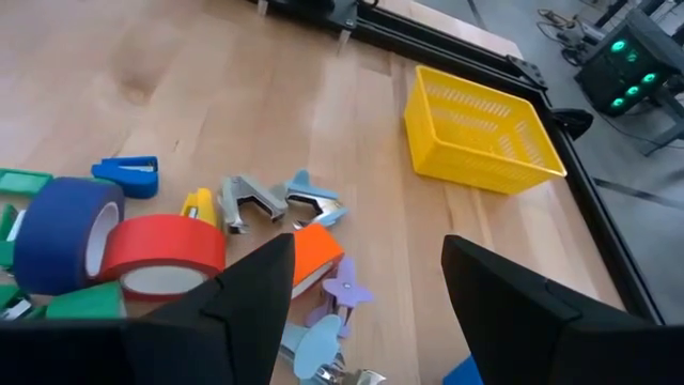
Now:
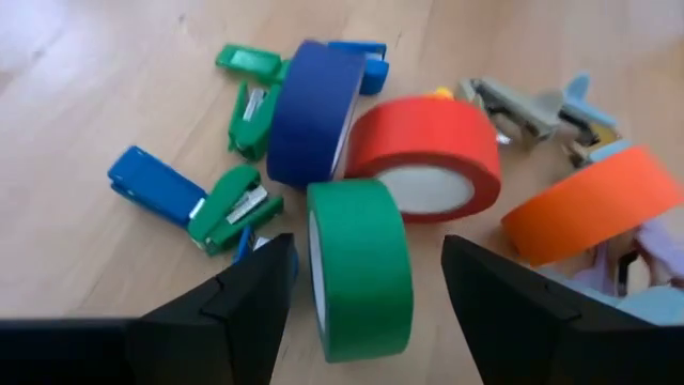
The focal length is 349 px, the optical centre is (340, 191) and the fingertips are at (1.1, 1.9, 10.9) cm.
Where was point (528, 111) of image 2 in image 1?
[266, 199]
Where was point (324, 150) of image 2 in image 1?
[69, 266]
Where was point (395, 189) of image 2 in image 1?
[142, 282]
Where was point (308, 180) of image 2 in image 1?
[59, 291]
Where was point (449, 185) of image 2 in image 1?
[183, 275]
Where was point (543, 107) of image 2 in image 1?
[276, 196]
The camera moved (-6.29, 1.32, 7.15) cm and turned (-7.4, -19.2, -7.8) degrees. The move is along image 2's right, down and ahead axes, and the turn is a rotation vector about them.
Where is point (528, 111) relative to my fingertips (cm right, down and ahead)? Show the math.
In image 1: (266, 199)
Lens distortion: small
Corrected for the turn = (266, 199) rotated by (7.4, 19.2, 7.8) degrees = (387, 152)
Disparity in x = 387 - 528 = -141 px
Pixels from centre = 387 - 340 = 47 px
Depth = (focal length * move right - pixels from centre * move ahead) / disparity = (349 * (-6.29) - 47 * 7.15) / (-141) = (-2195.21 - 336.05) / (-141) = -2531.26 / (-141) = 18.0 cm
Right of the camera = (x - centre x) * depth / focal length = (528 - 340) * 18.0 / 349 = 9.7 cm
Down from the camera = (y - centre y) * depth / focal length = (111 - 191) * 18.0 / 349 = -4.1 cm
From the fingertips = (right, down, depth) - fingertips = (9.7, -4.1, 18.0) - (1.1, 1.9, 10.9) = (8.6, -6.0, 7.1) cm
Would closing now pinch that exact spot? no
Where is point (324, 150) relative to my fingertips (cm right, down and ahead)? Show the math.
In image 1: (69, 266)
Lens distortion: small
Corrected for the turn = (69, 266) rotated by (7.4, 19.2, 7.8) degrees = (221, 188)
Disparity in x = 221 - 324 = -103 px
Pixels from centre = 221 - 340 = -119 px
Depth = (focal length * move right - pixels from centre * move ahead) / disparity = (349 * (-6.29) - (-119) * 7.15) / (-103) = (-2195.21 - (-850.85)) / (-103) = -1344.36 / (-103) = 13.1 cm
Right of the camera = (x - centre x) * depth / focal length = (324 - 340) * 13.1 / 349 = -0.6 cm
Down from the camera = (y - centre y) * depth / focal length = (150 - 191) * 13.1 / 349 = -1.5 cm
From the fingertips = (right, down, depth) - fingertips = (-0.6, -1.5, 13.1) - (1.1, 1.9, 10.9) = (-1.7, -3.4, 2.2) cm
Would closing now pinch that exact spot? no
